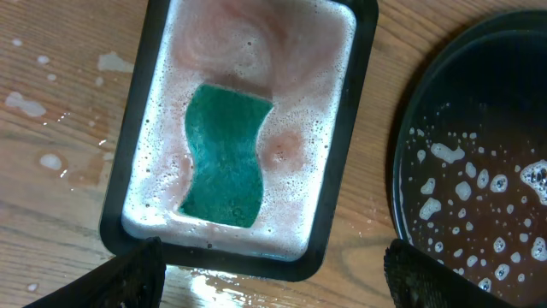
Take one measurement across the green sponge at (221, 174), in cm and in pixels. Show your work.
True size ≈ 12.3 cm
Endpoints: (216, 221), (231, 90)
Size in the image = √((231 - 216)² + (221 - 90)²) = 132 px
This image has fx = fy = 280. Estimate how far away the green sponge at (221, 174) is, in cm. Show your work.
Depth = focal length × true size / size in the image = 280 × 12.3 / 132 = 26.1 cm
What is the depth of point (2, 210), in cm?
23.1
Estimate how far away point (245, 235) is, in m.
0.267
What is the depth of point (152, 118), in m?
0.244
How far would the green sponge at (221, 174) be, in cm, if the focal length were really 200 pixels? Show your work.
Depth = focal length × true size / size in the image = 200 × 12.3 / 132 = 18.6 cm
